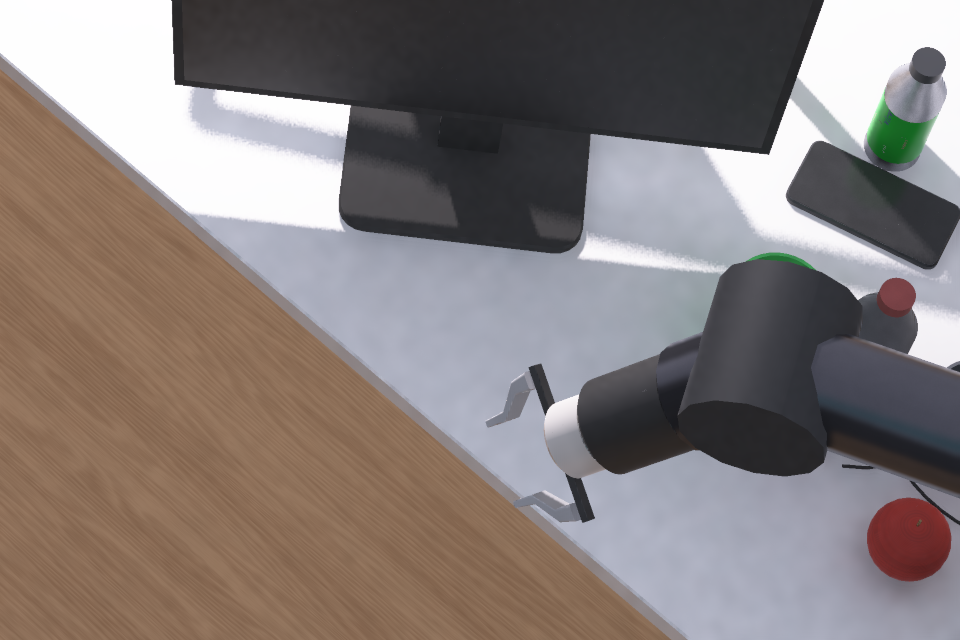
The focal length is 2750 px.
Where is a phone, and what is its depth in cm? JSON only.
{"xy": [873, 204], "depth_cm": 249.6}
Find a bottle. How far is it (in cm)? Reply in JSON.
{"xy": [907, 111], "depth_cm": 242.9}
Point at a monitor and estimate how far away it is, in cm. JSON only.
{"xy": [501, 94], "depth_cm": 237.3}
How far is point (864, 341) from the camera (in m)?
1.90
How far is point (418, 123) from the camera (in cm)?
249.3
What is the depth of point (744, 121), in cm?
237.7
